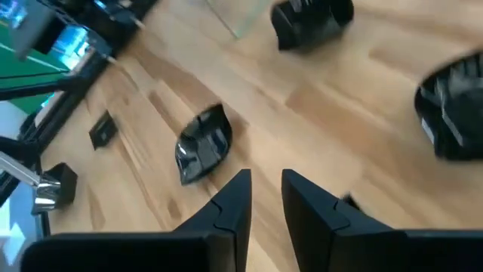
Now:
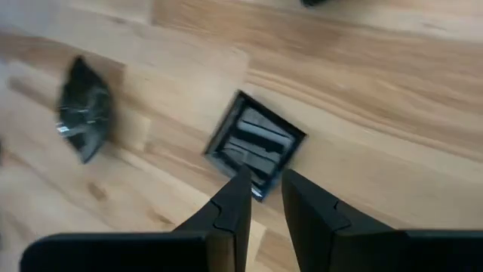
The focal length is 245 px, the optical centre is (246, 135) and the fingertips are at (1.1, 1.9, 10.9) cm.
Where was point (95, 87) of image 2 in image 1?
[218, 128]
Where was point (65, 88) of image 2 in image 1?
[197, 121]
